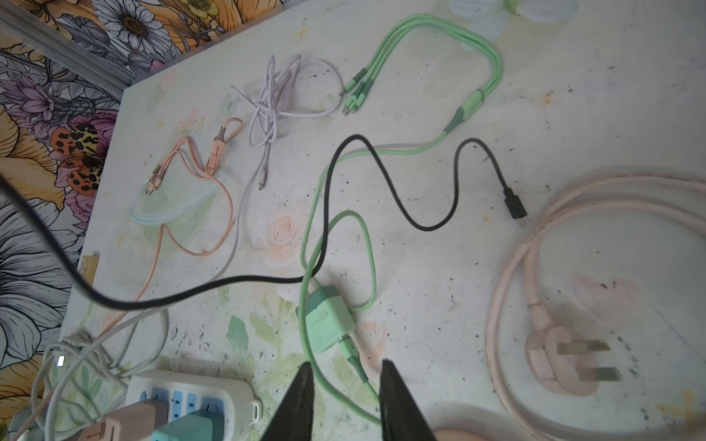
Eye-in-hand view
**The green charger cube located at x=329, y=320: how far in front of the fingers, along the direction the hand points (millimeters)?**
about 101 mm

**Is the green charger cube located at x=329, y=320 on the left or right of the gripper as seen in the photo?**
left

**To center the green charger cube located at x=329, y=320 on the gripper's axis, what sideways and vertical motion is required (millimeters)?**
12 mm to the left, 75 mm down

